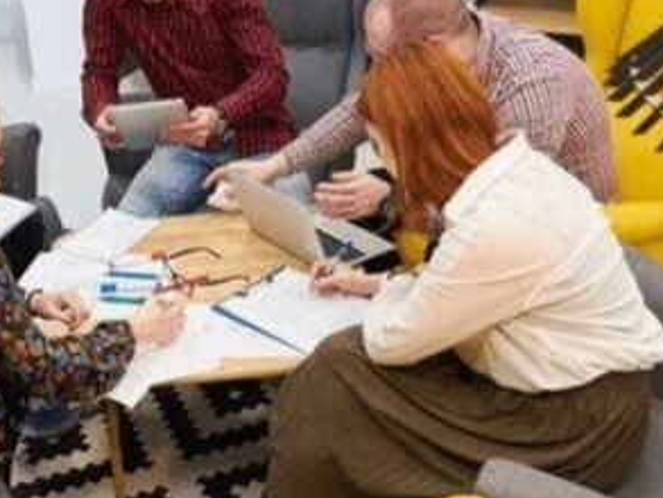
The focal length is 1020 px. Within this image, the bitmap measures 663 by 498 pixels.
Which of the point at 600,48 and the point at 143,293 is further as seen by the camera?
the point at 600,48

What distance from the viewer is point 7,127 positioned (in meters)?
2.89

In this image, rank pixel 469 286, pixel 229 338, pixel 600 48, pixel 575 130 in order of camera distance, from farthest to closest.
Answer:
pixel 600 48 → pixel 575 130 → pixel 229 338 → pixel 469 286

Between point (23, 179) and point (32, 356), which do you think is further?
point (23, 179)

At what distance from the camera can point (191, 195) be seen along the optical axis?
2983mm

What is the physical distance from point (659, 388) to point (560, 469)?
1.39 ft

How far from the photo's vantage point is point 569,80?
7.96 ft

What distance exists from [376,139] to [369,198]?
1.99ft

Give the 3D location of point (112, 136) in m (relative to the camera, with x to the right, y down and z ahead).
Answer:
(-0.65, -0.33, 2.95)

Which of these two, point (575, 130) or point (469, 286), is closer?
point (469, 286)

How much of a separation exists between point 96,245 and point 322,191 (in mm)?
563

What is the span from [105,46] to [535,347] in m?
1.84

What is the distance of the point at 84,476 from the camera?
2.50m

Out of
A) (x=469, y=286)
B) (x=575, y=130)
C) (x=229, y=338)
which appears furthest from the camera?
(x=575, y=130)

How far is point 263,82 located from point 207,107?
18cm

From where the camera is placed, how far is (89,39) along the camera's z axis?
10.1 feet

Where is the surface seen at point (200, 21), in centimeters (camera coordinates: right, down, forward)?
(-38, -66, 294)

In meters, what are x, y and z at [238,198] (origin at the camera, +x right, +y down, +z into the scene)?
(-0.23, -0.12, 2.48)

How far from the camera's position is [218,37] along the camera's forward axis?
9.75 ft

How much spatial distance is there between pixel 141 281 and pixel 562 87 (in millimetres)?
1046

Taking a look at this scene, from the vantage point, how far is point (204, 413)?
108 inches

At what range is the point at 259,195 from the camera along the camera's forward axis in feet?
7.71

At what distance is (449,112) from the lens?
178 cm
